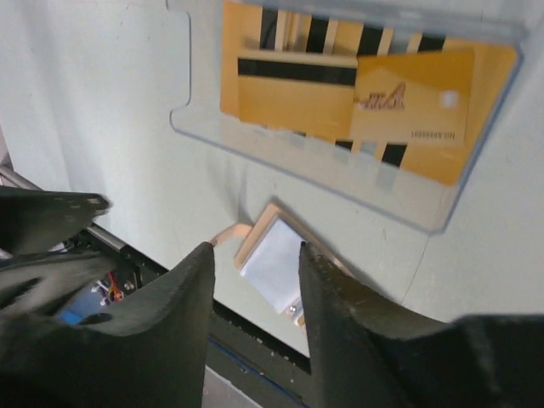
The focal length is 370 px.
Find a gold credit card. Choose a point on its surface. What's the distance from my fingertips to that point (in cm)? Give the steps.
Where the fingertips would meet: at (256, 247), depth ≈ 14.9 cm
Gold credit card: at (411, 85), depth ≈ 21.9 cm
Ahead = object depth − fingertip depth = 21.9 − 14.9 = 7.0 cm
Right of the fingertips ≈ 9.3 cm
Down from the fingertips ≈ -9.0 cm
Distance = √(ahead² + right² + down²) = √(7.0² + 9.3² + (-9.0)²) = 14.7 cm
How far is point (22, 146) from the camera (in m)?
0.597
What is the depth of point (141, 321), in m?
0.069
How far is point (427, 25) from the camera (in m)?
0.205
